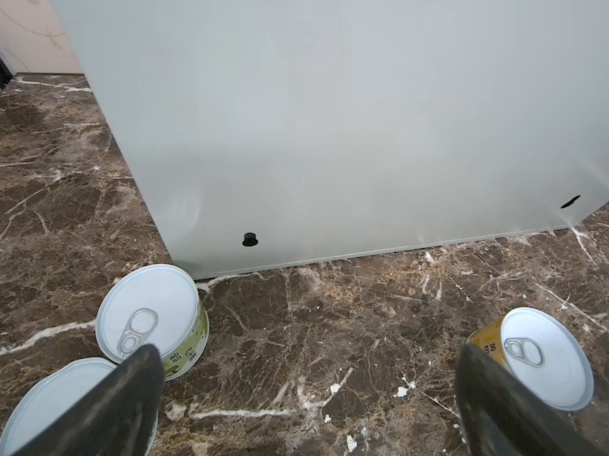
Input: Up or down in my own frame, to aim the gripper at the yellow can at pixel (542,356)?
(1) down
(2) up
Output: 1
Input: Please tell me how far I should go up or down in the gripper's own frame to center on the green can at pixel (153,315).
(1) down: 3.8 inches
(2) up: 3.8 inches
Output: 1
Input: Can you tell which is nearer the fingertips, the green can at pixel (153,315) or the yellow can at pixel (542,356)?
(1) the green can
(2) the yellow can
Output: 1
